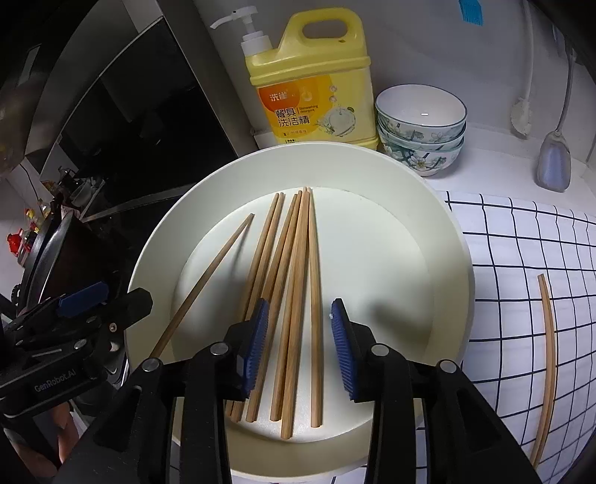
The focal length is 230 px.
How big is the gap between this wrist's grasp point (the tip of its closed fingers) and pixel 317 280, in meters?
0.071

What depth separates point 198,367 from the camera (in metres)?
0.064

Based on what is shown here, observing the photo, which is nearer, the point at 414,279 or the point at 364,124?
the point at 414,279

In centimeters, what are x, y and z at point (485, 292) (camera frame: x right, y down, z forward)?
(18.4, 3.8, 16.8)

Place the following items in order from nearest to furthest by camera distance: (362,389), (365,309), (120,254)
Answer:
(362,389) → (365,309) → (120,254)

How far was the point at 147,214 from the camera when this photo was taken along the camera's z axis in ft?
1.335

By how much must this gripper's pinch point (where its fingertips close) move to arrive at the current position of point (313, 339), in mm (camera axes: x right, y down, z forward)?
(10, 30, 41)

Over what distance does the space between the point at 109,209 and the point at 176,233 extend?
19.72 inches

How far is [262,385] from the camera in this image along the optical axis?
6.39 inches

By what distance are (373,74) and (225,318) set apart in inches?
14.13

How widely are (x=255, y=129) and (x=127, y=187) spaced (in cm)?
33.0

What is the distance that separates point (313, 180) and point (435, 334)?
0.657 ft

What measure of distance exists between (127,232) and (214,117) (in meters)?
0.332

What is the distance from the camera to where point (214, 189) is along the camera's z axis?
24.7cm

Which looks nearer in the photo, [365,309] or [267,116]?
[365,309]

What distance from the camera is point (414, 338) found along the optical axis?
15.3 cm

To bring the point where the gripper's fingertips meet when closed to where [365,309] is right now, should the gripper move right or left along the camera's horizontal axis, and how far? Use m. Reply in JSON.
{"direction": "right", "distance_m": 0.053}

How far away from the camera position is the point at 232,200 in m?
0.266

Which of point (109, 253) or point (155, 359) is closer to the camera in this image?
point (155, 359)

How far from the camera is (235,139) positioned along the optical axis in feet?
1.025

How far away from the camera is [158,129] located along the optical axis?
27.5 centimetres

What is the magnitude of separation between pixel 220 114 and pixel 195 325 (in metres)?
0.276

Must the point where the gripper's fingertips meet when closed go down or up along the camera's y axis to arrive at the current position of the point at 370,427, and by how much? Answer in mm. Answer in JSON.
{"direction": "down", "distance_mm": 80}

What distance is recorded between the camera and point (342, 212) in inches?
9.17

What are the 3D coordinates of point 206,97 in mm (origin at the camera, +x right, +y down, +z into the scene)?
(-121, -207, 232)

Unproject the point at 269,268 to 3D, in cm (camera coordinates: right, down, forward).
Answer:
(-2.9, 1.3, 21.9)

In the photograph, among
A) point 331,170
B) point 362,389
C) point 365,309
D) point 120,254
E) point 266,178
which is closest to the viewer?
point 362,389
